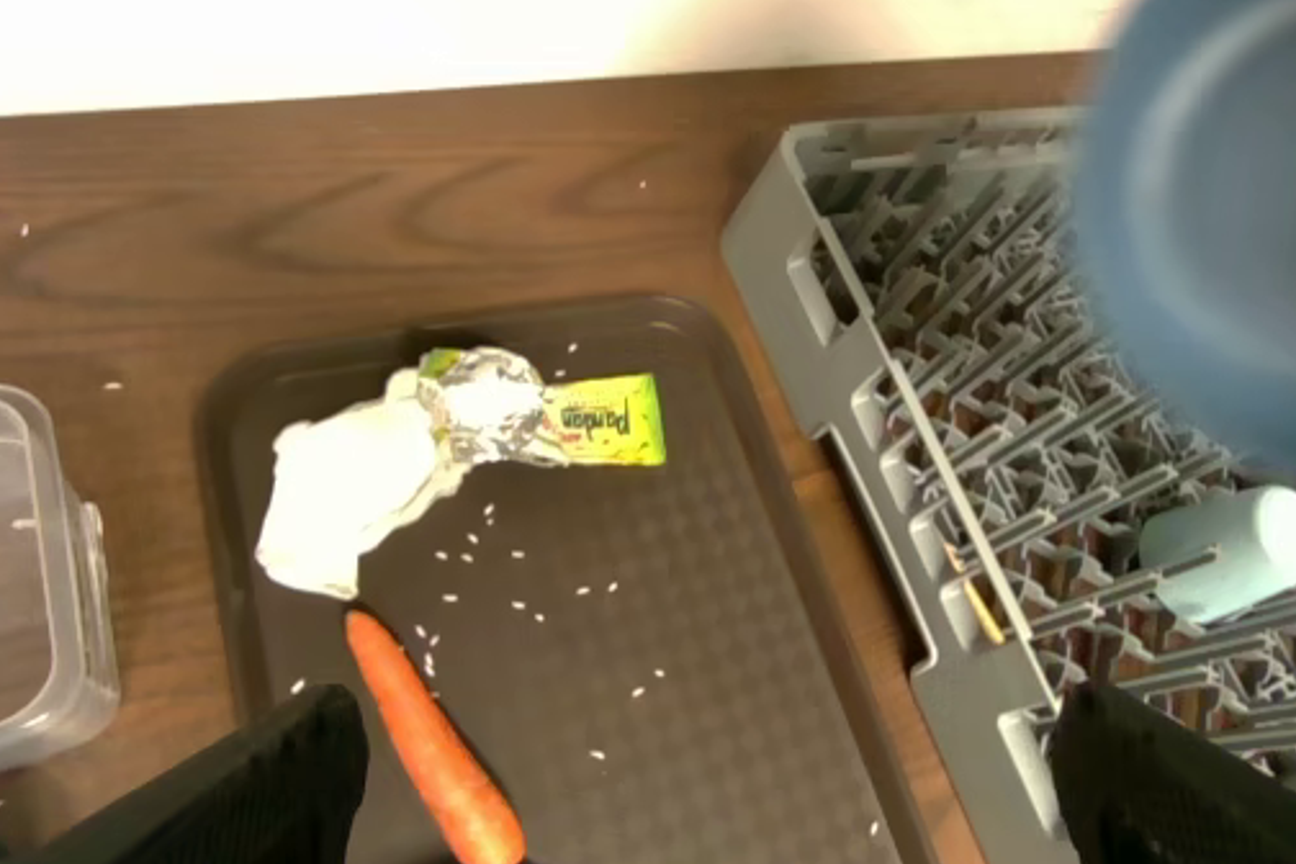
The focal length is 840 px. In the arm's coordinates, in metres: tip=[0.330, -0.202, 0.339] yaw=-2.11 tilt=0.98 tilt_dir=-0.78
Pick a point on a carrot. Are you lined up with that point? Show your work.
Carrot: pixel (464, 801)
Spot straight below the gripper: (463, 827)
Gap right in the image ~ 0.000 m
Gap up in the image ~ 0.010 m
Image right, in the arm's axes = (cos(yaw), sin(yaw)) = (cos(-2.11), sin(-2.11)) = (-0.513, -0.858)
Image up, in the arm's axes = (-sin(yaw), cos(yaw)) = (0.858, -0.513)
Move = gap right * image right + gap up * image up = 0.000 * (-0.513, -0.858) + 0.010 * (0.858, -0.513) = (0.009, -0.005) m
Target = tip + move = (0.330, -0.202) + (0.009, -0.005) = (0.339, -0.207) m
Length of the move = sqrt(0.009**2 + (-0.005)**2) = 0.010 m
Lined up (within 0.02 m)? 0.010 < 0.02, so yes
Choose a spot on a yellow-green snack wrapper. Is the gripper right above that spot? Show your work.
Yellow-green snack wrapper: pixel (600, 428)
Spot straight below the gripper: (463, 827)
Gap right in the image ~ 0.049 m
Gap up in the image ~ 0.211 m
Image right, in the arm's axes = (cos(yaw), sin(yaw)) = (cos(-2.11), sin(-2.11)) = (-0.513, -0.858)
Image up, in the arm's axes = (-sin(yaw), cos(yaw)) = (0.858, -0.513)
Move = gap right * image right + gap up * image up = 0.049 * (-0.513, -0.858) + 0.211 * (0.858, -0.513) = (0.156, -0.150) m
Target = tip + move = (0.330, -0.202) + (0.156, -0.150) = (0.486, -0.352) m
Length of the move = sqrt(0.156**2 + (-0.150)**2) = 0.216 m
Lined up (within 0.02 m)? 0.216 >= 0.02, so no
